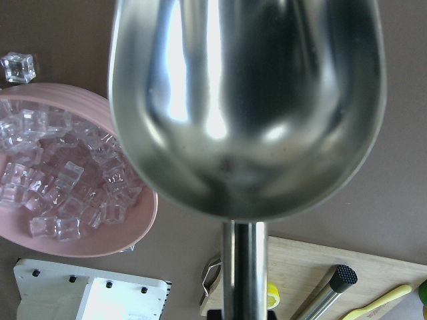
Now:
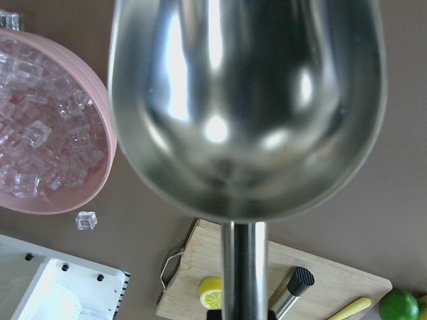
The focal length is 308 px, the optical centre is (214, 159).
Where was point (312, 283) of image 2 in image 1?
[355, 281]
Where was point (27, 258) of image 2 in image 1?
[70, 280]
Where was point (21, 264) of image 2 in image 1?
[66, 285]
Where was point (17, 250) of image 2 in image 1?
[60, 273]
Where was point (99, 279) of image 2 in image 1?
[143, 291]
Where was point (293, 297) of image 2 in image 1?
[336, 293]
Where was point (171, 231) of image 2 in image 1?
[210, 242]
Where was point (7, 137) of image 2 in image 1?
[39, 182]
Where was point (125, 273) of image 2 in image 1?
[166, 282]
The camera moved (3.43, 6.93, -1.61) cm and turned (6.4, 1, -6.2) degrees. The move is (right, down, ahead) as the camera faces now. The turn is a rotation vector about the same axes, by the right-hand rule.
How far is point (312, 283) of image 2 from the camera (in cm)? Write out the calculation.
In image 1: (355, 281)
Lens distortion: small
Corrected for the turn = (355, 281) rotated by (-6.4, -1, 6.2) degrees = (340, 337)
Parallax in y = 337 − 283 = 54 px
Pixels from centre = 337 − 159 = 178 px
Depth = (focal length × move down − pixels from centre × move ahead) / parallax = (308 × 6.93 − 178 × (-1.61)) / 54 = (2134.44 − (-286.58)) / 54 = 2421.02 / 54 = 44.8 cm
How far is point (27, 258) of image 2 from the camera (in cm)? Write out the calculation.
In image 1: (70, 280)
Lens distortion: small
Corrected for the turn = (70, 280) rotated by (-6.4, -1, 6.2) degrees = (41, 305)
Parallax in y = 305 − 258 = 47 px
Pixels from centre = 305 − 159 = 146 px
Depth = (focal length × move down − pixels from centre × move ahead) / parallax = (308 × 6.93 − 146 × (-1.61)) / 47 = (2134.44 − (-235.06)) / 47 = 2369.5 / 47 = 50.4 cm
